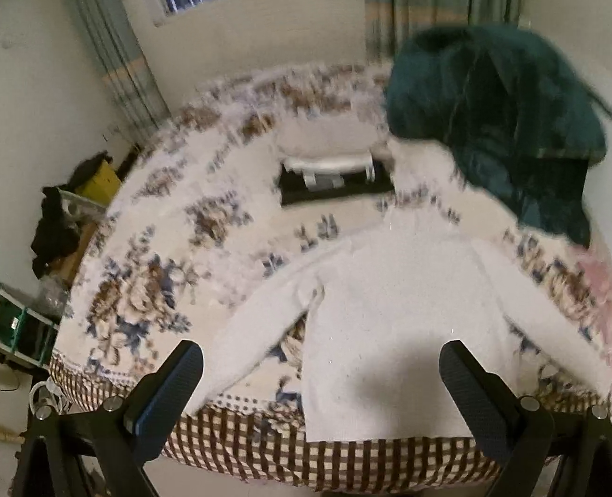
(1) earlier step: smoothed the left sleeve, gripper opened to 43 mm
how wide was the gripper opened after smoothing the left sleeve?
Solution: 43 mm
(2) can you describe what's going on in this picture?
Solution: a white long-sleeved top is spread out flat on a bed with a flowered cover, with a small stack of folded clothes just beyond it. a dark teal garment or blanket is heaped on the right, and curtains hang at the back of the room. two dark gripper fingers show at the bottom of the view.
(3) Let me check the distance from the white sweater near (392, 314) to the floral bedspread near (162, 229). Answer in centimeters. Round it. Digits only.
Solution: 62
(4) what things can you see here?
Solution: bed, white top, folded clothes, dark teal cloth, curtains, gripper fingers
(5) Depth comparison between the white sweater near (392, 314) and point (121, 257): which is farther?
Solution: point (121, 257)
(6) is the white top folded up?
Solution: no, it's spread out flat
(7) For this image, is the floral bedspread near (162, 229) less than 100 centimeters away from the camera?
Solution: yes
